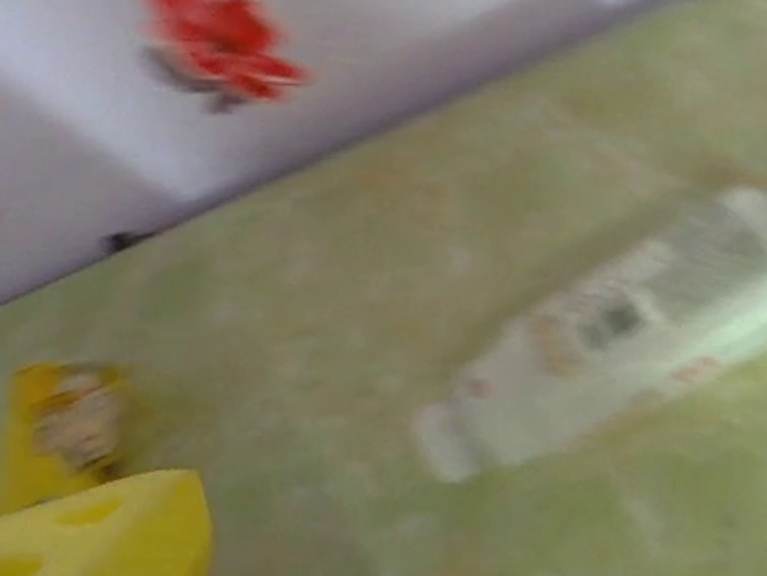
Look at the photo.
> The bottle located at (x=709, y=292) — depth?
A. 69 cm B. 34 cm C. 138 cm D. 279 cm
B
> To center the gripper on the bottle located at (x=709, y=292), go left or right?
A. right B. left
A
